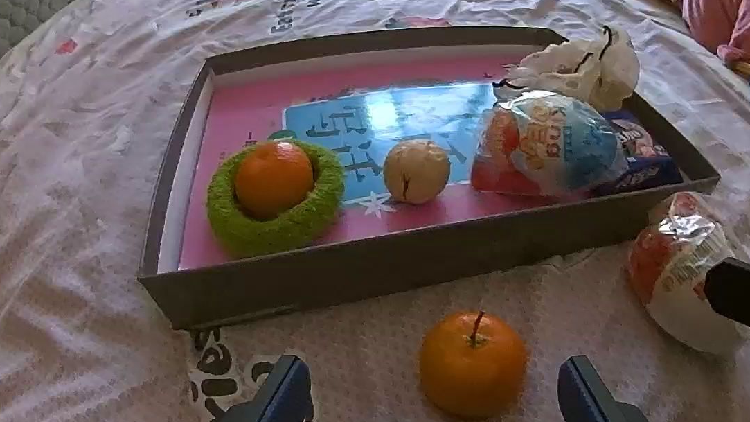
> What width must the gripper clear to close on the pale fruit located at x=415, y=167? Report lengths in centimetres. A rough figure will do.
3
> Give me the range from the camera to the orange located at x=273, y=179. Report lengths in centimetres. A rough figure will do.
19
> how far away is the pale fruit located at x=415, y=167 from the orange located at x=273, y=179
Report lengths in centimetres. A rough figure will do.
7
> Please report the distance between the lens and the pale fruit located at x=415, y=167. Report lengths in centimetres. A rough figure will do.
20
